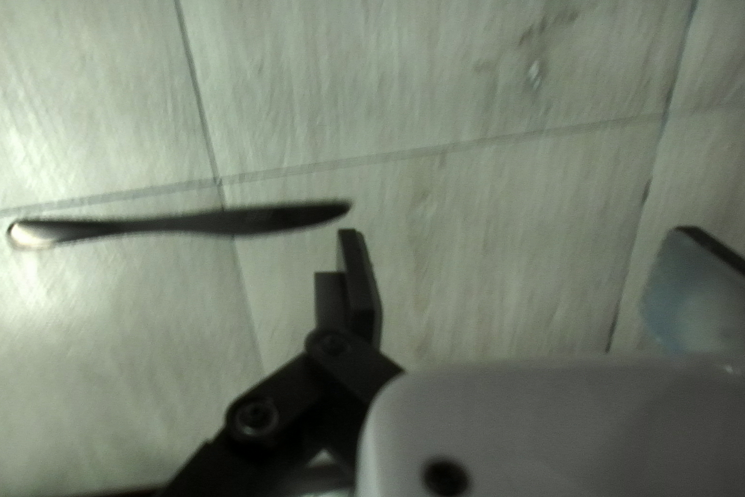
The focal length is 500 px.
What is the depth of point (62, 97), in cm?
31.0
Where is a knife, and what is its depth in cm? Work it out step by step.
Position in the image: (263, 221)
Opposite edges: (6, 235), (343, 215)
Span in the image = sqrt((343 - 6)^2 + (235 - 215)^2) = 338 px
Real span: about 24.2 cm
Depth = focal length * real span / span in the image = 500 * 24.2 / 338 = 35.8 cm
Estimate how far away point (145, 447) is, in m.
0.472
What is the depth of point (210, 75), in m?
0.307
